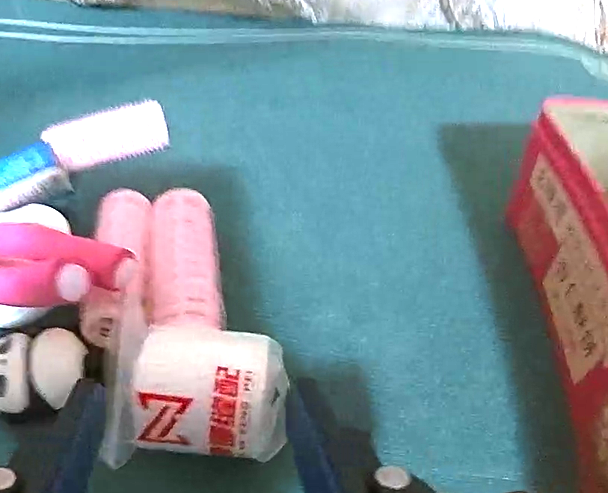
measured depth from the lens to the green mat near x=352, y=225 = 8.2 in.
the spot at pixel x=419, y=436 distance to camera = 5.6 in.
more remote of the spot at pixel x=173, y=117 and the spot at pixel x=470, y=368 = The spot at pixel x=173, y=117.
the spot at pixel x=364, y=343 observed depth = 6.6 in.
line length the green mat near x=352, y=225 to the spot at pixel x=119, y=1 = 13.0 in.
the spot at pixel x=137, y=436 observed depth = 4.5 in.
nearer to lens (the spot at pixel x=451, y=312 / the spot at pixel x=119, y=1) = The spot at pixel x=451, y=312.
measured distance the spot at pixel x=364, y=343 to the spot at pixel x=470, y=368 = 1.6 in.
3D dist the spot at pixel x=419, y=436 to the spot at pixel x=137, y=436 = 3.6 in.
